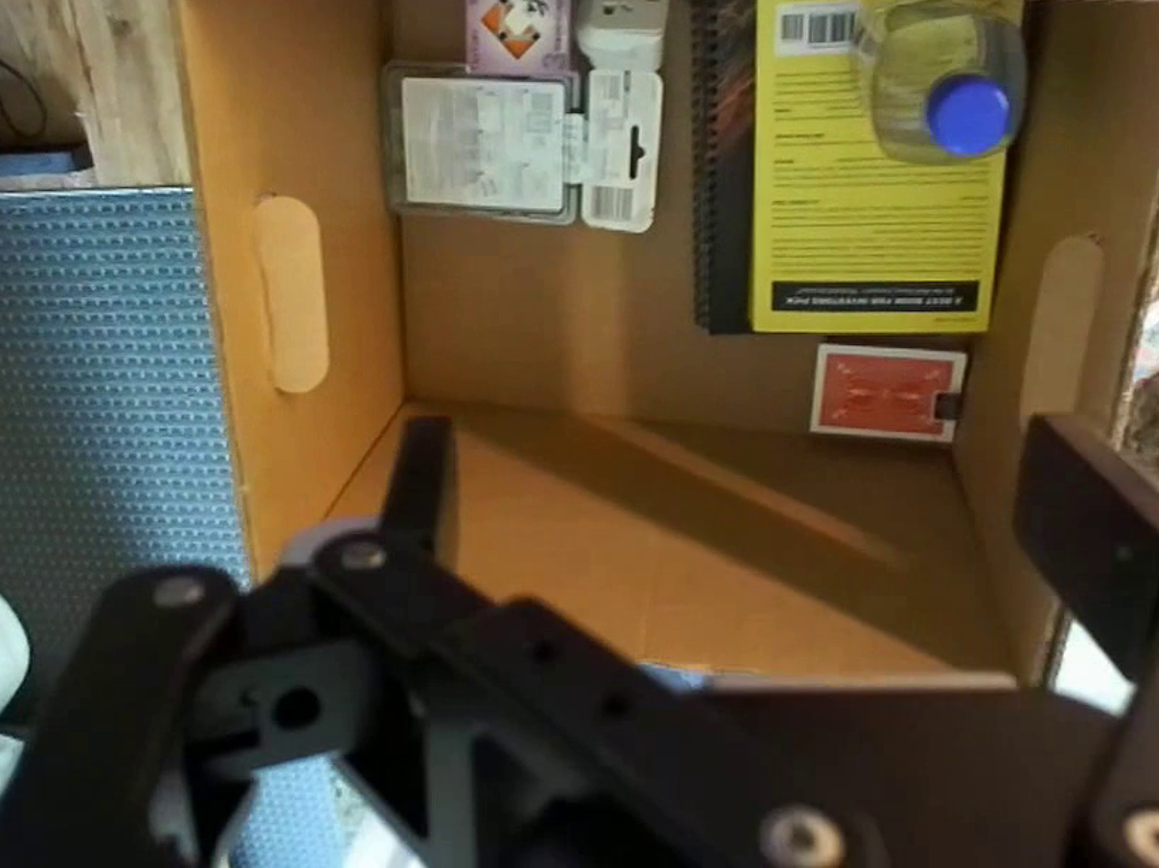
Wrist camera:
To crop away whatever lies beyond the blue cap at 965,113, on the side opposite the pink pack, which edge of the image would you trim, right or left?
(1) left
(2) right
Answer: 2
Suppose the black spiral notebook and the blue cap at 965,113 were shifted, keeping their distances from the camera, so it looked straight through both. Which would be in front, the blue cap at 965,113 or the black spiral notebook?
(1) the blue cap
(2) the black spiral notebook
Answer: 1
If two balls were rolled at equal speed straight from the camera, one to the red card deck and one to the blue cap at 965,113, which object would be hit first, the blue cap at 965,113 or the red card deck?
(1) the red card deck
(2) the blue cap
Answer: 2
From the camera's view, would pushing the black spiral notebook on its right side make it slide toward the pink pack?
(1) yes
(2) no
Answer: 1
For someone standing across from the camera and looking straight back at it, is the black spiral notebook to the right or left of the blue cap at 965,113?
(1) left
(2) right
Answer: 2
